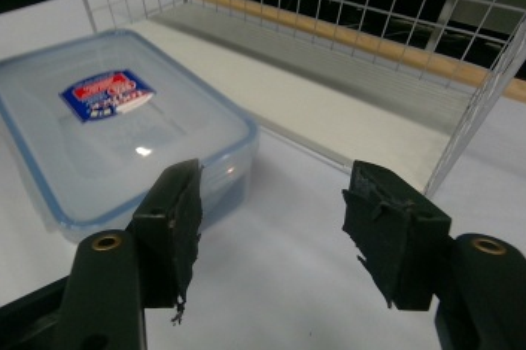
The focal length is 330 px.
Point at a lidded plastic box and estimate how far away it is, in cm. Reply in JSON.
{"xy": [112, 127], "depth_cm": 19.5}
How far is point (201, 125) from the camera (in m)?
0.20
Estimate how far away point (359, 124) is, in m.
0.29
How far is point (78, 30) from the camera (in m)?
0.44
